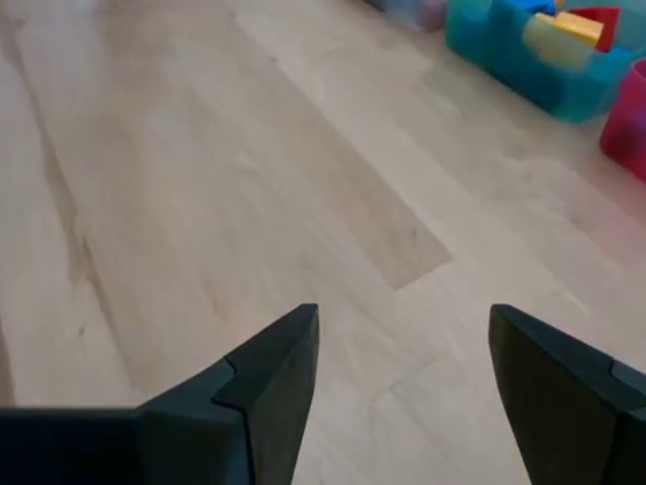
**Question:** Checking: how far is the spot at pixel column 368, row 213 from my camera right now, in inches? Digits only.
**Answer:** 11.4

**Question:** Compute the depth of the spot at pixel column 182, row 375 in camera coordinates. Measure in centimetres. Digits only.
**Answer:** 21.9

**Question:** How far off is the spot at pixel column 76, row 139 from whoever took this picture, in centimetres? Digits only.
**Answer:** 32.7

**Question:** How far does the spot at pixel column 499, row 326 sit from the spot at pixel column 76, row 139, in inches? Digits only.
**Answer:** 13.0

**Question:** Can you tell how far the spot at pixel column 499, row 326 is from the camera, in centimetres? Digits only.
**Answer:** 9.4

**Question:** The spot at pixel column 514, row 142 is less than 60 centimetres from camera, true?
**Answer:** yep

